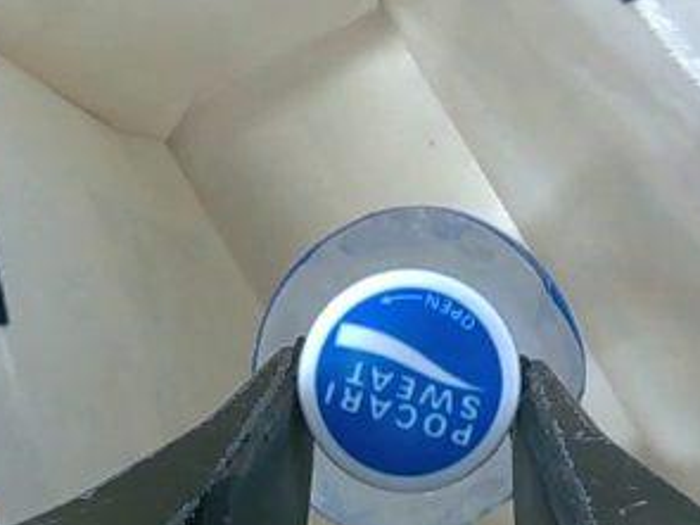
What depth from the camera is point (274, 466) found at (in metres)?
0.11

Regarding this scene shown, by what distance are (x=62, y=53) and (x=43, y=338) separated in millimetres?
112

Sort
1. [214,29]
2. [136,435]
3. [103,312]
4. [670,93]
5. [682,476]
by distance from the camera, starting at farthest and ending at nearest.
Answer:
1. [682,476]
2. [214,29]
3. [103,312]
4. [136,435]
5. [670,93]

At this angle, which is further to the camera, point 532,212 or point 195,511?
point 532,212

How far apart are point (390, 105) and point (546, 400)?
33.0 centimetres

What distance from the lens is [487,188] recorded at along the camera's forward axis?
16.89 inches

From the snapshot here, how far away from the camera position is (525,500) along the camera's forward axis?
0.13 m

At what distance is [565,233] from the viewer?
0.38 metres

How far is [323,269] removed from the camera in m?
0.17

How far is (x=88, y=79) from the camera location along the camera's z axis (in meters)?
0.33

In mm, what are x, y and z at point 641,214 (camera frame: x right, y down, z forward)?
(95, -15, 295)

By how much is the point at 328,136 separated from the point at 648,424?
19.5 cm

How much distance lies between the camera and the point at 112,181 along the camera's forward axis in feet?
1.09

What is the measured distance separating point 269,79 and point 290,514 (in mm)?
331

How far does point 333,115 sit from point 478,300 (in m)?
0.32

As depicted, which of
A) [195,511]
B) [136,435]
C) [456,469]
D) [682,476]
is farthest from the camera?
[682,476]

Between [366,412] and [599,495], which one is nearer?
[599,495]

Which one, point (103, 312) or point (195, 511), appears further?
point (103, 312)

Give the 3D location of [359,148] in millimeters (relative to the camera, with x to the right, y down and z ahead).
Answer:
(5, -53, 435)

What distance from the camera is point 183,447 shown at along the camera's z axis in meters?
0.10

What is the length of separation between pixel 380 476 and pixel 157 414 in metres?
0.14

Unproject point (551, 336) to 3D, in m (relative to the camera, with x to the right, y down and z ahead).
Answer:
(0.036, 0.013, 0.165)

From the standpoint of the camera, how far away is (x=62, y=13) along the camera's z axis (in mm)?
274
